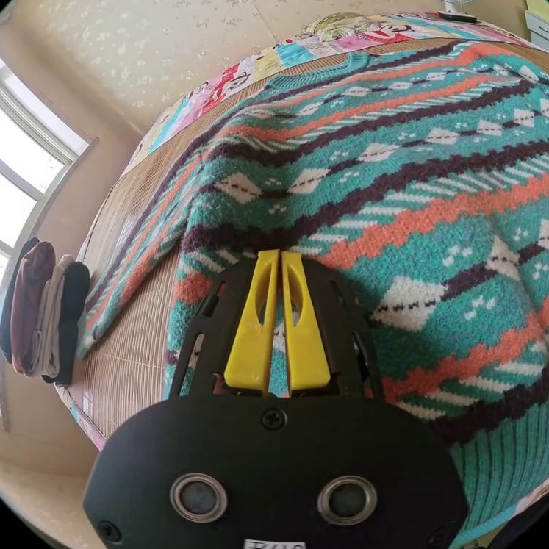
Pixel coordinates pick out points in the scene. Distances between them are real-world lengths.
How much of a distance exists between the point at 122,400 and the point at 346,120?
1.672 feet

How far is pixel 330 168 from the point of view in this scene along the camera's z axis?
195 millimetres

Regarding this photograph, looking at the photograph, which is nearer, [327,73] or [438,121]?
[438,121]

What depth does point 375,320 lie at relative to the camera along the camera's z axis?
13.1 cm

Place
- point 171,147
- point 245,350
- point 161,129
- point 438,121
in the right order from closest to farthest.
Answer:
1. point 245,350
2. point 438,121
3. point 171,147
4. point 161,129

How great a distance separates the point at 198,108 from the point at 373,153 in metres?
0.866

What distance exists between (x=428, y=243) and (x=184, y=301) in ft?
0.637

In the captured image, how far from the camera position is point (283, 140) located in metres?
0.248

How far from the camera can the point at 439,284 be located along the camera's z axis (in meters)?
0.106

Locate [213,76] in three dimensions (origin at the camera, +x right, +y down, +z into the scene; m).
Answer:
(-0.421, -1.281, 0.938)

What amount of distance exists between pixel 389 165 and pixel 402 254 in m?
0.092

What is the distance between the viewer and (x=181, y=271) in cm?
17.7

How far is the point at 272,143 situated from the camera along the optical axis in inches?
9.67

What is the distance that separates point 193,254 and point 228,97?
0.693 m

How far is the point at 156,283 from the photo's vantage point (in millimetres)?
284

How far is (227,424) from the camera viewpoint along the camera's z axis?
48 millimetres

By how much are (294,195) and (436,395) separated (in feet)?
0.704

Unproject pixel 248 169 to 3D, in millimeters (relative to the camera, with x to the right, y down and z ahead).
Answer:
(-30, -115, 211)

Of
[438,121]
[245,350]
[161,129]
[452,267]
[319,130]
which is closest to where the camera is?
[245,350]

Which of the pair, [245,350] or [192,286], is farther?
[192,286]

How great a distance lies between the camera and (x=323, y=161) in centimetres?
20.4

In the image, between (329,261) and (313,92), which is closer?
(329,261)

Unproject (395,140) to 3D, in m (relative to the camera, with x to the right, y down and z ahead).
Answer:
(0.130, -0.142, 0.172)
